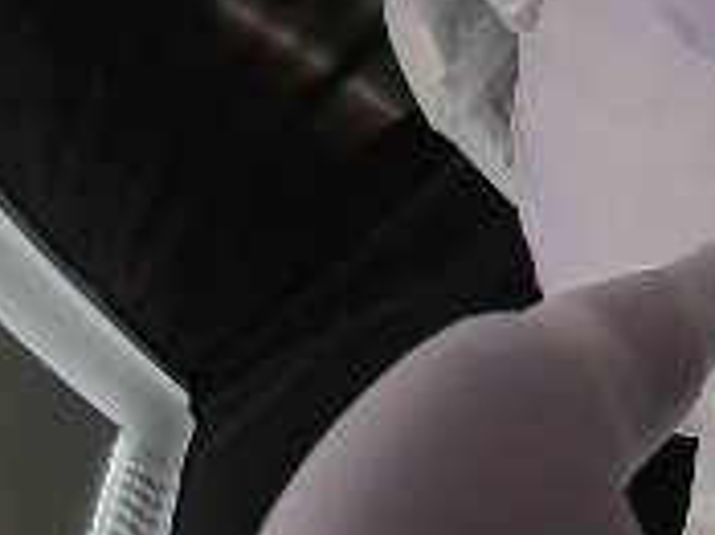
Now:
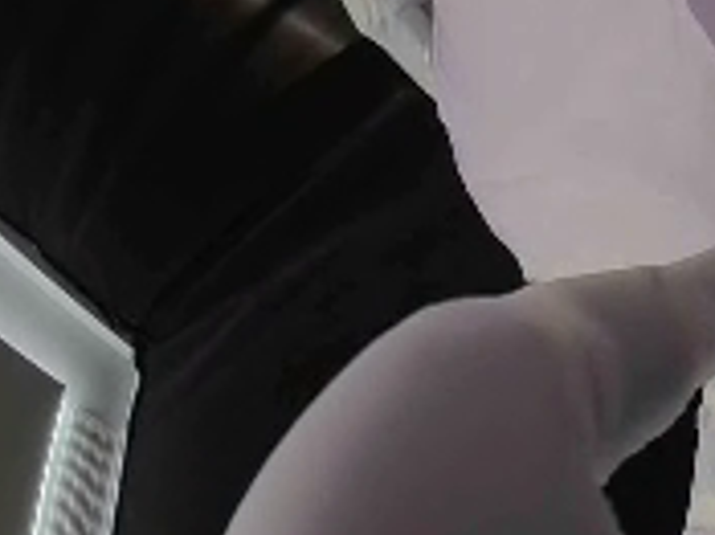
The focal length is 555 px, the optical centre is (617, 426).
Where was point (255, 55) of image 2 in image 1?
[317, 118]
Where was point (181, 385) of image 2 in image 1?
[236, 435]
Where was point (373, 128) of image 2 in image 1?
[432, 194]
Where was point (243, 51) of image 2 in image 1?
[306, 114]
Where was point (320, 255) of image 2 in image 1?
[378, 318]
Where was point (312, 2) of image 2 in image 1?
[373, 69]
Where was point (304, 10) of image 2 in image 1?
[365, 76]
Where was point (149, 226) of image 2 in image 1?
[209, 278]
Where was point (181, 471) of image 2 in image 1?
[233, 521]
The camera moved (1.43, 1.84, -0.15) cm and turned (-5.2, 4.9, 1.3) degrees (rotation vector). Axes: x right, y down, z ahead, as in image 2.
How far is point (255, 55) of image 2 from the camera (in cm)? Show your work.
In image 1: (317, 118)
Lens distortion: too large to triangulate
Depth ≈ 88.4 cm
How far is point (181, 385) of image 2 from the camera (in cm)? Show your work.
In image 1: (236, 435)
Lens distortion: too large to triangulate
Depth ≈ 107.7 cm
